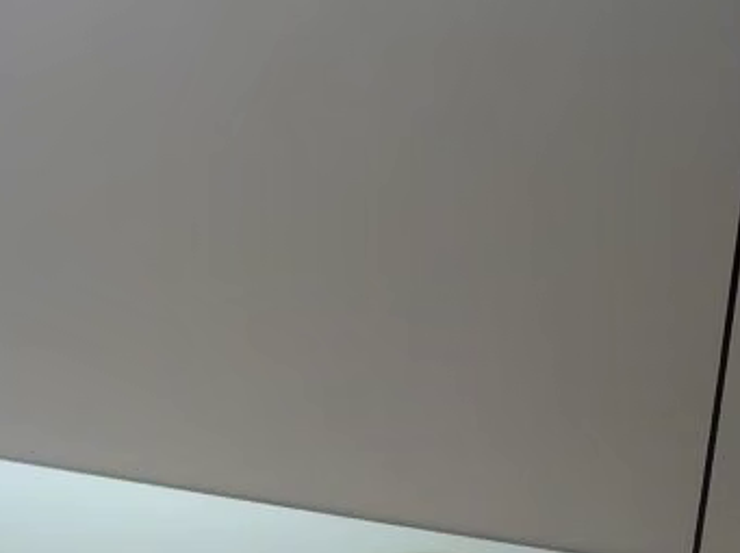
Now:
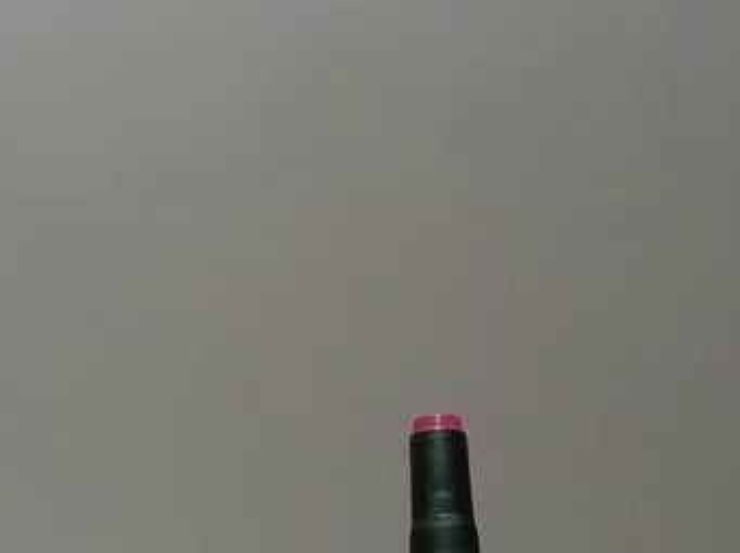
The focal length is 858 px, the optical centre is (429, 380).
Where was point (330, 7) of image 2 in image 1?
out of view
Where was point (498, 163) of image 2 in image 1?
out of view
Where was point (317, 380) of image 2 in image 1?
[294, 162]
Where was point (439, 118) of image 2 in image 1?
out of view
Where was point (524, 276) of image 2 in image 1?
[432, 65]
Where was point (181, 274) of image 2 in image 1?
[173, 94]
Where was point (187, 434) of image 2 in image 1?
[204, 217]
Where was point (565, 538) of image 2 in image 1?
[486, 251]
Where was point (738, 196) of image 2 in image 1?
out of view
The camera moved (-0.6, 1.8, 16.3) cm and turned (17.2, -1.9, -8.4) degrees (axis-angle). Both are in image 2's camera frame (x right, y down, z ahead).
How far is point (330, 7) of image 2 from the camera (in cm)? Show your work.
Match in image 1: out of view, so can't triangulate
Depth by eye ≈ 38.5 cm
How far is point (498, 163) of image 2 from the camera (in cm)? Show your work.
Match in image 1: out of view, so can't triangulate
Depth by eye ≈ 36.7 cm
